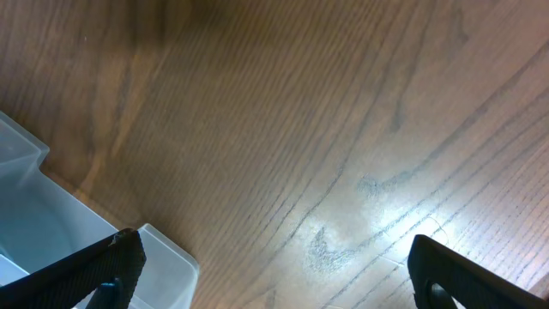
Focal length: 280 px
**Question:** Distance from the jaw tips to the container near [51, 214] along the approach axis? Roughly is fine.
**Answer:** The container near [51, 214]: 125 mm.

**Question:** Estimate the left/right move needed to align the gripper with the container near [51, 214]. Roughly is fine.
**Answer:** My estimate is 194 mm left.

